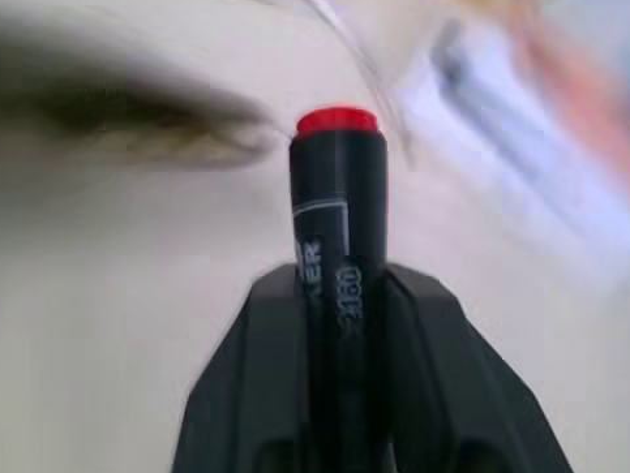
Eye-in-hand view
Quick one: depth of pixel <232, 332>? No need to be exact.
approximately 73 millimetres
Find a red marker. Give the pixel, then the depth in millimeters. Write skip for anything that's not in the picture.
<335, 184>, 88 millimetres
